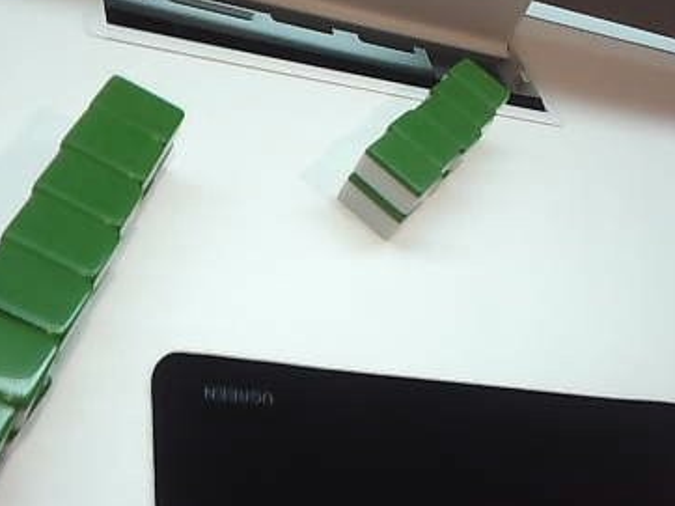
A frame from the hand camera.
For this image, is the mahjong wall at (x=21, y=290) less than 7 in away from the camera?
no

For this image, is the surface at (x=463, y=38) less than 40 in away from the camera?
yes

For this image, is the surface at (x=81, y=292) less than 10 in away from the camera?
no

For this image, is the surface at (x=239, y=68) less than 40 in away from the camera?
yes

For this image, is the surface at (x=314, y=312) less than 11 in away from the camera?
no

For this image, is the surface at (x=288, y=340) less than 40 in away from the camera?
yes

